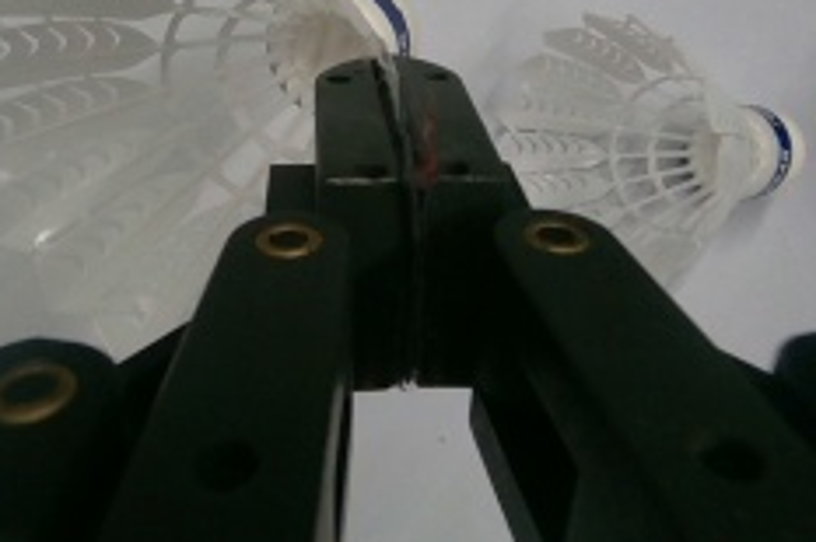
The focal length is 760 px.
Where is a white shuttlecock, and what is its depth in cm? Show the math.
Pixel: (635, 148)
Edges: (517, 64), (731, 209)
Size in pixels = √((731 − 517)² + (209 − 64)²) = 258 px
Real size ≈ 6.5 cm
Distance from the camera = focal length × real size ÷ size in pixels = 760 × 6.5 ÷ 258 = 19.1 cm
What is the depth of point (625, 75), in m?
0.183
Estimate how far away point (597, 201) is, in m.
0.196
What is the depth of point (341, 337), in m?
0.066
